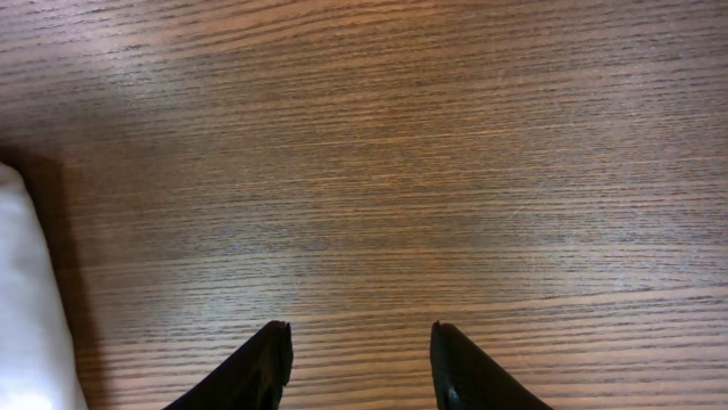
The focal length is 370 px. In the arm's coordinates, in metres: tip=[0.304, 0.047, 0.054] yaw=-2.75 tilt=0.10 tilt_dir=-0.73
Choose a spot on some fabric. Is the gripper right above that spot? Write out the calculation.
Fabric: at (39, 380)
Where the gripper would land: (368, 235)
Gap right in the image ≈ -0.155 m
Gap up in the image ≈ -0.074 m
Image right, in the arm's axes = (cos(yaw), sin(yaw)) = (cos(-2.75), sin(-2.75)) = (-0.924, -0.382)
Image up, in the arm's axes = (-sin(yaw), cos(yaw)) = (0.382, -0.924)
Move = gap right * image right + gap up * image up = -0.155 * (-0.924, -0.382) + (-0.074) * (0.382, -0.924) = (0.115, 0.128) m
Target = tip + move = (0.304, 0.047) + (0.115, 0.128) = (0.419, 0.175) m
Length of the move = sqrt(0.115^2 + 0.128^2) = 0.172 m
Lined up (within 0.02 m)? 0.172 >= 0.02, so no
